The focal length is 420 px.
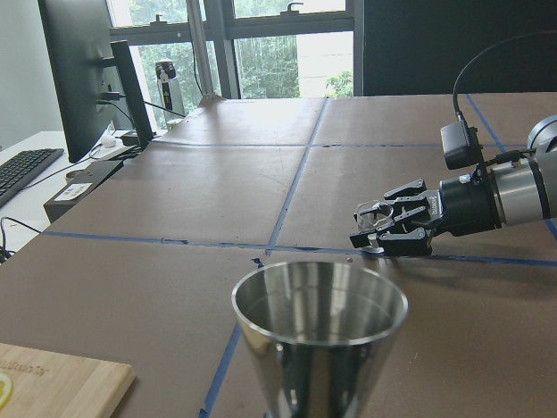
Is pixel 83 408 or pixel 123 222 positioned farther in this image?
pixel 123 222

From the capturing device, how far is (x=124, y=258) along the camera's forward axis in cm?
61.7

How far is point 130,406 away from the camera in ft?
1.306

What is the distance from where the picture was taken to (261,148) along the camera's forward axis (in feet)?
3.131

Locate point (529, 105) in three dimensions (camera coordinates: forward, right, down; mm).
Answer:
(1059, 644, -264)

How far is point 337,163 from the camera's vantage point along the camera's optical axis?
850mm

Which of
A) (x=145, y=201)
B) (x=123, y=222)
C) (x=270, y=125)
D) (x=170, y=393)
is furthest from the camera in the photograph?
(x=270, y=125)

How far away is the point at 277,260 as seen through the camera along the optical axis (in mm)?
582

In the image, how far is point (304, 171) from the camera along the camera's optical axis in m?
0.829

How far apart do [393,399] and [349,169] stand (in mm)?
509

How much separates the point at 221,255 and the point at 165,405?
0.241 meters

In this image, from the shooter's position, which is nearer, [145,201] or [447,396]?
[447,396]

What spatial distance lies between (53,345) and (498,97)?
117.6cm

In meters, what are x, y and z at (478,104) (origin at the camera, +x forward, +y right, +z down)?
(1.096, 0.527, -0.275)

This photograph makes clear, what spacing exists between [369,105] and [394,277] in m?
0.753

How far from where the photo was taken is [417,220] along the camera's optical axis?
514 mm

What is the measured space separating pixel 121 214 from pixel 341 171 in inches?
16.48

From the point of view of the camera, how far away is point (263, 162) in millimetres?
886

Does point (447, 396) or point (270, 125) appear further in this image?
point (270, 125)

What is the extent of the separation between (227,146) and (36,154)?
710mm

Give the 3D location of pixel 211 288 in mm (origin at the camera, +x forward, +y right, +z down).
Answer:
(540, -88, 104)

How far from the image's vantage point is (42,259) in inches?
24.89

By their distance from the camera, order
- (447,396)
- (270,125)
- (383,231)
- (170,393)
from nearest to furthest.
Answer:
(447,396), (170,393), (383,231), (270,125)
